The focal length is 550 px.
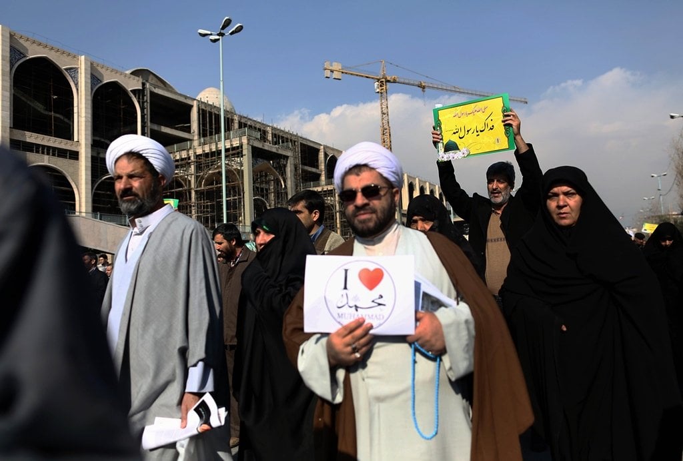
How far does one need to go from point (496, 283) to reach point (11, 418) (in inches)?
177

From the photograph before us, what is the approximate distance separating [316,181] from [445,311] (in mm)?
53807

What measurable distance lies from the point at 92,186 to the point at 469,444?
116 feet

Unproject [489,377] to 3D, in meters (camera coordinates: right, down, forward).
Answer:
(0.56, 0.55, 2.06)

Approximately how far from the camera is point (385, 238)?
7.69 ft

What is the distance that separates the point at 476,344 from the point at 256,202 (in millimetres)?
40716

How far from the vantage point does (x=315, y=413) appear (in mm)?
2346

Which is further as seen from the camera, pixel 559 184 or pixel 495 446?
pixel 559 184

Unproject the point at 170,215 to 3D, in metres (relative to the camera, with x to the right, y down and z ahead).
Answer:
(-0.86, -0.08, 2.75)

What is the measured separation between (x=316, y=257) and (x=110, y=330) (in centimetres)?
117

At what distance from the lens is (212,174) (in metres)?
38.3

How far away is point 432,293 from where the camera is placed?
210 centimetres

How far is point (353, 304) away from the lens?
2.01 metres

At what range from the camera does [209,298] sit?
8.74ft

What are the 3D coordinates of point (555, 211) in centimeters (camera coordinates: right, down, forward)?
(139, -12, 357)

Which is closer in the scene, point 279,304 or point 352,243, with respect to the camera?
point 352,243

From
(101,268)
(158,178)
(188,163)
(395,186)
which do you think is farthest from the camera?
(188,163)

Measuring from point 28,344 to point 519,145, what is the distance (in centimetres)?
459

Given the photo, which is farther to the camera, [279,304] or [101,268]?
[101,268]

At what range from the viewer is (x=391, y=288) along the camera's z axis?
6.47 feet

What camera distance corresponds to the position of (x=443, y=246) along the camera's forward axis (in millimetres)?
2279

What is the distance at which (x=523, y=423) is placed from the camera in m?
2.05

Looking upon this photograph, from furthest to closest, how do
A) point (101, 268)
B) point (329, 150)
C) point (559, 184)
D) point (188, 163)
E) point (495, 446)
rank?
point (329, 150) → point (188, 163) → point (101, 268) → point (559, 184) → point (495, 446)
